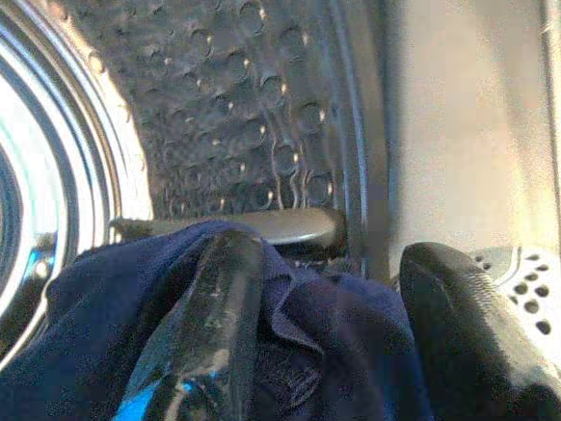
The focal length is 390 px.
how far is the surface at (343, 180) from the surface at (100, 175) in real life
Answer in mm. Return JSON. -> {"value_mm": 364}
Find the distance between the surface at (323, 34) and the surface at (217, 137). Answer in mm. Return JSON. -> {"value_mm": 185}
What's the as-the-crow-flies distance from the surface at (68, 118) to the surface at (50, 62), in mm? Return JSON. -> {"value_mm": 65}
